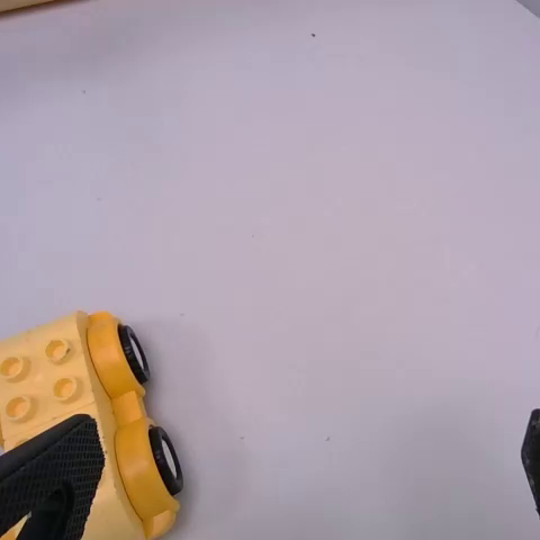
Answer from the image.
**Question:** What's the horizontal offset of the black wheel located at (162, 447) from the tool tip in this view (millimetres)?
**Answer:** 55 mm left.

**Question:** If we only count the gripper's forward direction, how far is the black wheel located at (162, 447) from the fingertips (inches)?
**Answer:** Approximately 1.9 in.

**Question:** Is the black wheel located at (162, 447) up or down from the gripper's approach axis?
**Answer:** Down.

